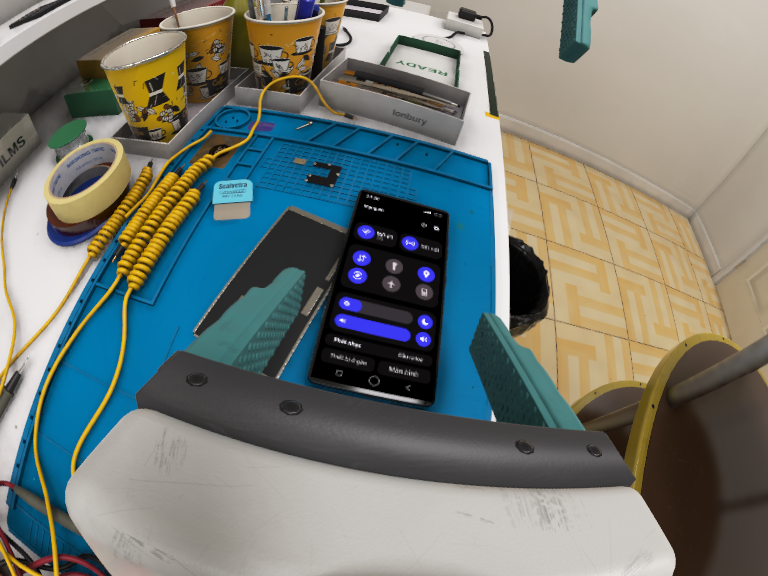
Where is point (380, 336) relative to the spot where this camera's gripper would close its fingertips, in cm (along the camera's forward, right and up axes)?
(3.3, -0.6, -1.7)

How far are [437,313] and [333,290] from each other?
7.1 centimetres

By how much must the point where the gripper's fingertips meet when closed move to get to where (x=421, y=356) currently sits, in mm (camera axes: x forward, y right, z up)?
(32, 20, -30)

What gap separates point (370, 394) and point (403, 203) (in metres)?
0.157

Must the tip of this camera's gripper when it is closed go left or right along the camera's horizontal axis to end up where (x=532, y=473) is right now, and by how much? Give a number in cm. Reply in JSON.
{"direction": "right", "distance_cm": 2.6}

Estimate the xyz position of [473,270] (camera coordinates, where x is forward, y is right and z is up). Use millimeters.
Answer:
(272, 70, 14)

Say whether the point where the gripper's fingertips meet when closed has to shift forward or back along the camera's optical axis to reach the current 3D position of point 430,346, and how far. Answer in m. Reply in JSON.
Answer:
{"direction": "forward", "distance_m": 0.037}

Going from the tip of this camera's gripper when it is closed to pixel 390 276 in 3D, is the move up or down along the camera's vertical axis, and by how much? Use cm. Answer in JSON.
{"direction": "up", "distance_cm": 2.1}

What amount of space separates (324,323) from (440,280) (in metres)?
0.089

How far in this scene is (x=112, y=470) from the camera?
3.7cm

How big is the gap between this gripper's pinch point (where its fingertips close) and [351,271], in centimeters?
6.4

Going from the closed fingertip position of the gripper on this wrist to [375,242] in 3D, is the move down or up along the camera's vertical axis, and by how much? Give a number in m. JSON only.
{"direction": "up", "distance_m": 0.046}

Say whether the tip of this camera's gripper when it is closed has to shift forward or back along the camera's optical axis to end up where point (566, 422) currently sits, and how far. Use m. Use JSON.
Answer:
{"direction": "back", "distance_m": 0.088}

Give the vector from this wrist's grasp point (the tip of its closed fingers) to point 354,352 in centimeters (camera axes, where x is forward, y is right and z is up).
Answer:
(2.4, -2.1, -2.6)

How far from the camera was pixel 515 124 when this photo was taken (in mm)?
1776

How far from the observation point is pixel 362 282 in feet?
0.774

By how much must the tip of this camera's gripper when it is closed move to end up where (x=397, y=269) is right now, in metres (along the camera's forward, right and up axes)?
(0.062, 0.006, 0.026)

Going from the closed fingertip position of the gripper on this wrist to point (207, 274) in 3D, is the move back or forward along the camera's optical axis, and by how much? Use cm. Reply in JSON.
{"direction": "forward", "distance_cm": 4.5}

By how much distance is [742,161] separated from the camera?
1351 mm

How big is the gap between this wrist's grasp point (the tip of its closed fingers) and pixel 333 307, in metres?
0.051
